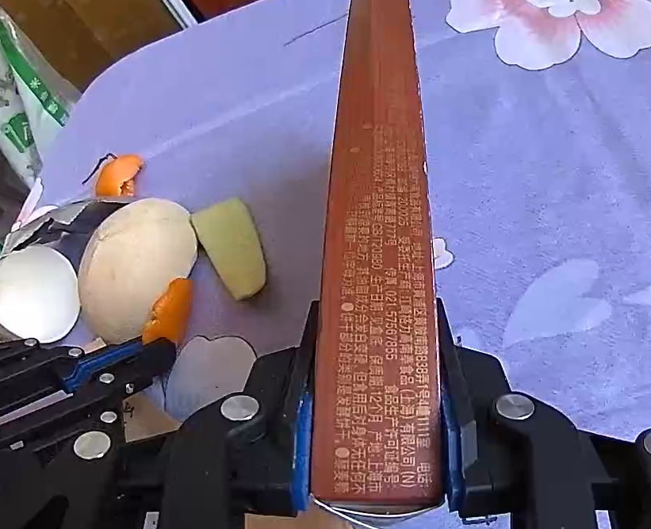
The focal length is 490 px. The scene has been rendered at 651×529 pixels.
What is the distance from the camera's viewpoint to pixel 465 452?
0.249ft

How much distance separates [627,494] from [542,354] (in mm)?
115

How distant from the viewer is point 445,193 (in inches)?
9.06

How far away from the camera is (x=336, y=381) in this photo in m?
0.091

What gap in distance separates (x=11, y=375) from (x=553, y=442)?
0.218 metres

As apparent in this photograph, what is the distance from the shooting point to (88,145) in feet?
1.416

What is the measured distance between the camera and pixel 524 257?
0.197 meters

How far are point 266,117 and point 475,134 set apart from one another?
149mm

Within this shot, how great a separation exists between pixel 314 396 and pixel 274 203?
0.649 feet

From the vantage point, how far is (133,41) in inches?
41.90

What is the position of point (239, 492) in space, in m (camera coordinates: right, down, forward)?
(-0.015, 0.038, 0.073)

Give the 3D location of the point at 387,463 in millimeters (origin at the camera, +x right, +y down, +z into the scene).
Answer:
(10, 36, 82)

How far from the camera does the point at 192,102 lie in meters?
0.376

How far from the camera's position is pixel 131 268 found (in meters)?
0.257

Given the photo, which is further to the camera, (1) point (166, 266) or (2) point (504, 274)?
(1) point (166, 266)

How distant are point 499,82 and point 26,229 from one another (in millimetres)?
294

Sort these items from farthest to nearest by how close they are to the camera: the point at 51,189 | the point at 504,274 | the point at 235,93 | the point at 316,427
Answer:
the point at 51,189 → the point at 235,93 → the point at 504,274 → the point at 316,427

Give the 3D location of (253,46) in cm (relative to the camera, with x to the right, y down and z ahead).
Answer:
(-6.5, -18.3, 38.2)

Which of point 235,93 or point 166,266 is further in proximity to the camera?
point 235,93

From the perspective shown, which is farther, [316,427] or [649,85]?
[649,85]

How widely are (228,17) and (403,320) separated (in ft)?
1.438

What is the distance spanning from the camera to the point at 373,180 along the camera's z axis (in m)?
0.116

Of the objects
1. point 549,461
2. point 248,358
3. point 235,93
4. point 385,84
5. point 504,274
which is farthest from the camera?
point 235,93
